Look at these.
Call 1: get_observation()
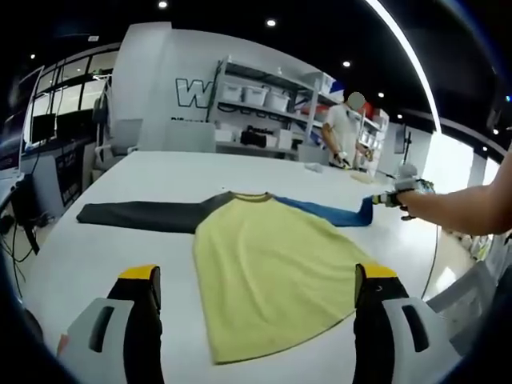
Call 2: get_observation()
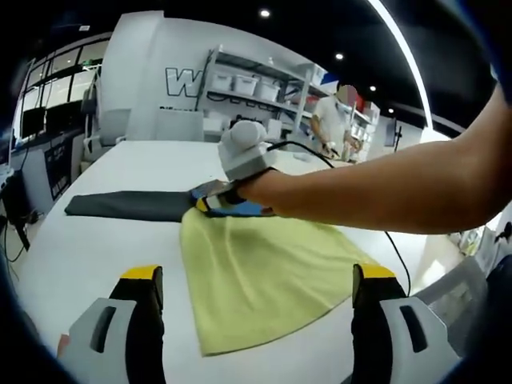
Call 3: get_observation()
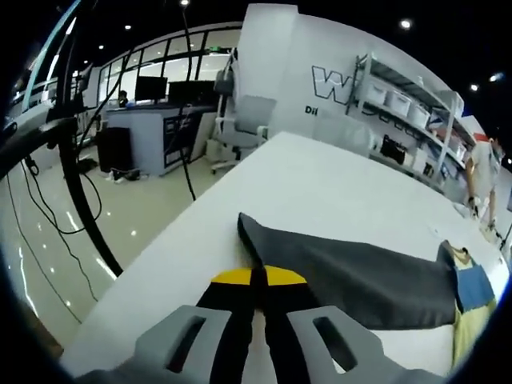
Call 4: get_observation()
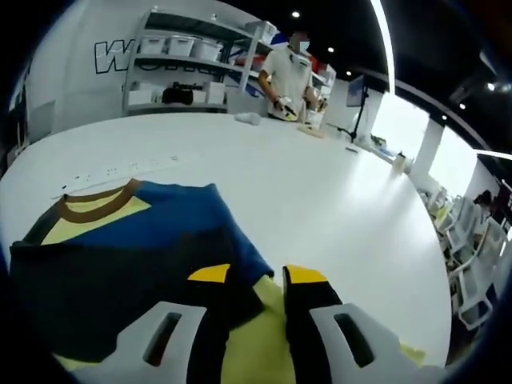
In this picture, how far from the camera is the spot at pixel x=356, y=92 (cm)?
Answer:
144
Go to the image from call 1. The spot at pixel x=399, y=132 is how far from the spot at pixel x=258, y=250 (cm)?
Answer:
238
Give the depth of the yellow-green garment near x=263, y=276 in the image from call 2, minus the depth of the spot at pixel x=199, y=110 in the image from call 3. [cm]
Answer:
-149
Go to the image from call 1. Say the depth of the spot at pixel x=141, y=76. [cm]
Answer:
147
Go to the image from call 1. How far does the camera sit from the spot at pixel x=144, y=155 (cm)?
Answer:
77
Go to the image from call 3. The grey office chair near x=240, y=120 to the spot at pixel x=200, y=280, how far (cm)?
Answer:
205
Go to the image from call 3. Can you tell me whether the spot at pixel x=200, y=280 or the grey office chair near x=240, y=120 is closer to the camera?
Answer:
spot at pixel x=200, y=280
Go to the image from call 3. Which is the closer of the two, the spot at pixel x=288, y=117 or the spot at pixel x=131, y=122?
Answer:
spot at pixel x=131, y=122
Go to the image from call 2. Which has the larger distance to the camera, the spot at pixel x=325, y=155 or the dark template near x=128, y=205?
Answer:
spot at pixel x=325, y=155
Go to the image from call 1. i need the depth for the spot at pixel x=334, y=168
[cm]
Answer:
150
